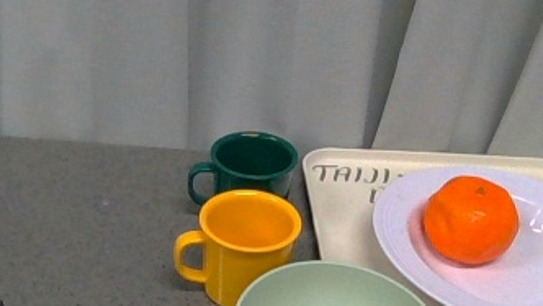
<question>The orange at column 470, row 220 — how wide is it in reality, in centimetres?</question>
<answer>That'd be about 7.2cm.</answer>
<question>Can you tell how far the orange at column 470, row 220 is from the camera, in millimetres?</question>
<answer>522mm or so.</answer>
